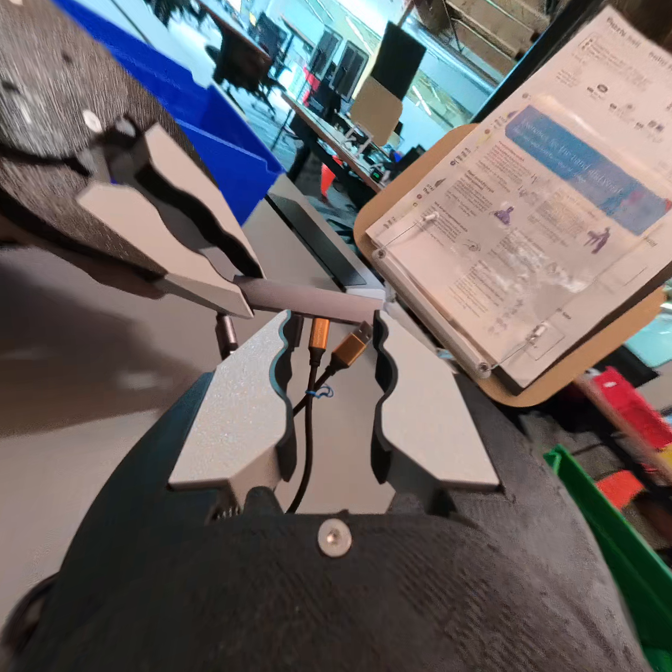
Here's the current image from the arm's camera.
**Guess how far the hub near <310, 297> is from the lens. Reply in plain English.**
In this image, the depth of the hub near <310, 297> is roughly 19.6cm.

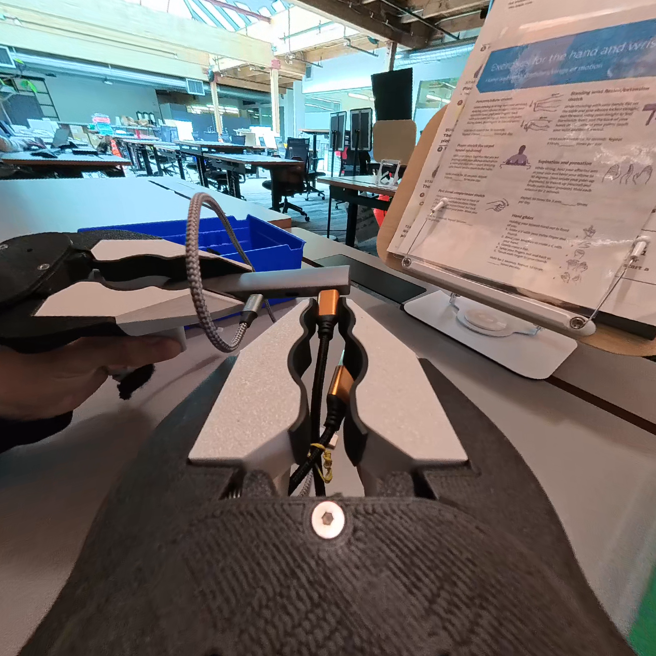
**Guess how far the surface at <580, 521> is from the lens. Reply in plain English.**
In this image, the depth of the surface at <580, 521> is roughly 21.4cm.

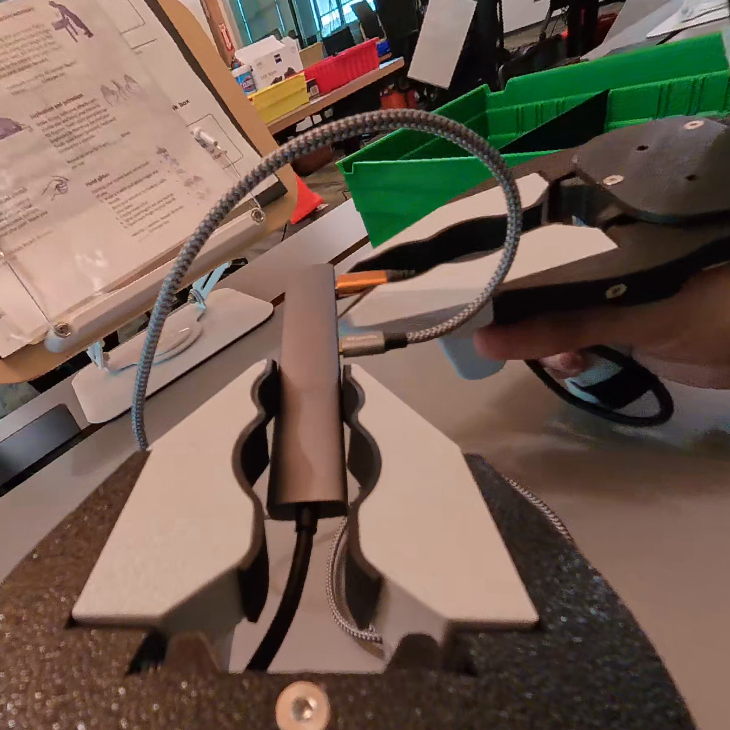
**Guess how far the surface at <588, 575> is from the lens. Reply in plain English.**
In this image, the depth of the surface at <588, 575> is roughly 7.2cm.

